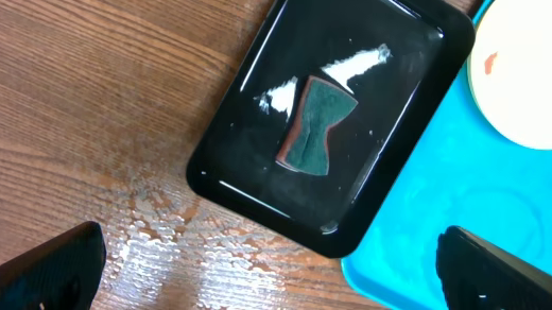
Operator: To extend this photo's scene beyond the gripper, continuing away from the sponge, should I add canvas on the left or right edge?
Robot: left
Operator: Where would you grab the pale blue plate located at (527,196), its left or right side, to pull it in toward the middle of the image?
Robot: left
